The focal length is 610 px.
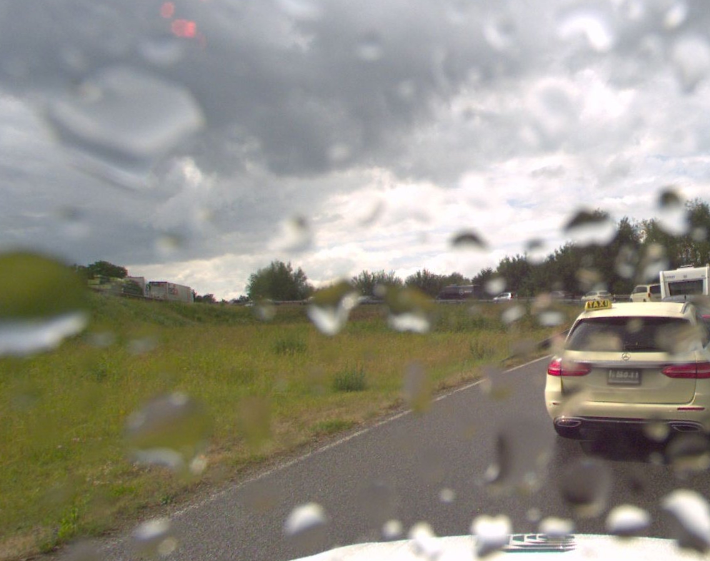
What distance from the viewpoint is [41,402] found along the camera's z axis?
11100 millimetres

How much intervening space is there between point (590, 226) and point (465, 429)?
71.2 m

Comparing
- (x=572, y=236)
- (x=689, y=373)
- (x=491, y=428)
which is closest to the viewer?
(x=689, y=373)

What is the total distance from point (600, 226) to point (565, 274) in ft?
24.9

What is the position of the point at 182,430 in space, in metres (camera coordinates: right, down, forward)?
(-2.13, 1.99, 8.93)

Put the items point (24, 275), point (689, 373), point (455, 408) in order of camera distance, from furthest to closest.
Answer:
point (24, 275)
point (455, 408)
point (689, 373)

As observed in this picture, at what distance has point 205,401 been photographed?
430 inches

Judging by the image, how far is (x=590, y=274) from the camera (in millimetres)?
69244

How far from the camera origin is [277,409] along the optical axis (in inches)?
398

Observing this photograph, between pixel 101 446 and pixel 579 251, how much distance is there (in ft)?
235

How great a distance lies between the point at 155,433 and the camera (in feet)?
29.1

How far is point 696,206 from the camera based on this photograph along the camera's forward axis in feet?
210

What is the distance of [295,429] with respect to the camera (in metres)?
8.13

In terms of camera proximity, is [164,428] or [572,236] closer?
[164,428]

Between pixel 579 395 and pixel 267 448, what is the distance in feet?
11.4

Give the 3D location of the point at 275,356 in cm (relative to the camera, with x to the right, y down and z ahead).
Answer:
(-189, 208, 1776)

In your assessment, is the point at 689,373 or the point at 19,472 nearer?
the point at 689,373

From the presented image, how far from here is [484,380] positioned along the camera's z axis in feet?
37.2

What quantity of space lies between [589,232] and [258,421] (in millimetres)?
69739

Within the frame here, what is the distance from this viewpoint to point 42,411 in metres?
10.4

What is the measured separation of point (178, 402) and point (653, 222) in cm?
7223

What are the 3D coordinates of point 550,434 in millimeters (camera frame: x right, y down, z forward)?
(1875, 1459, 5487)

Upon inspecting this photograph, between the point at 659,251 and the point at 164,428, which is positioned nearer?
the point at 164,428
